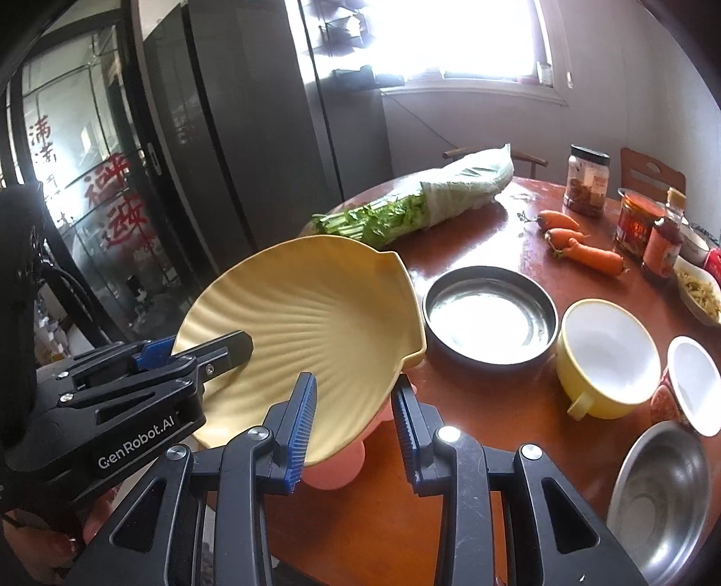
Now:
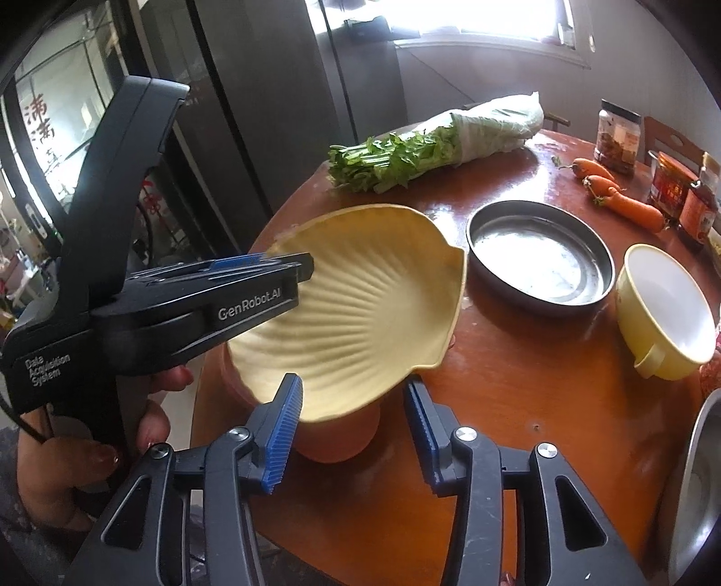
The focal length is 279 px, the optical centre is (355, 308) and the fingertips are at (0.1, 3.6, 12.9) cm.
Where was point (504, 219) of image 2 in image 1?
[461, 284]
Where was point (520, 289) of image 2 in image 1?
[464, 354]
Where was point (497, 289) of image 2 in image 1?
[447, 352]
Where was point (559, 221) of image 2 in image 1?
[513, 282]
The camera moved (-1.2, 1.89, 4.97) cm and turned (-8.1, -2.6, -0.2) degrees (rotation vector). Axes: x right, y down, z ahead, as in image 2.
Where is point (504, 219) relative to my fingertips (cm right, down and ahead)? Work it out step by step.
In image 1: (461, 284)
Lens distortion: too large to triangulate
Depth ≈ 23.4 cm
Right of the camera ≈ 14.5 cm
Down from the camera ≈ -8.6 cm
Offset = (right, down, depth) − fingertips = (14.5, -8.6, 23.4) − (0.1, 3.6, 12.9) = (14.4, -12.2, 10.5) cm
Would the fingertips close on that exact spot? no
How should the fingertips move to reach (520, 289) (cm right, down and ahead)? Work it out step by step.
In image 1: (464, 354)
Lens distortion: too large to triangulate
Depth ≈ 15.9 cm
Right of the camera ≈ 10.7 cm
Down from the camera ≈ -1.2 cm
Offset = (right, down, depth) − fingertips = (10.7, -1.2, 15.9) − (0.1, 3.6, 12.9) = (10.6, -4.8, 3.0) cm
Would the fingertips close on that exact spot? no
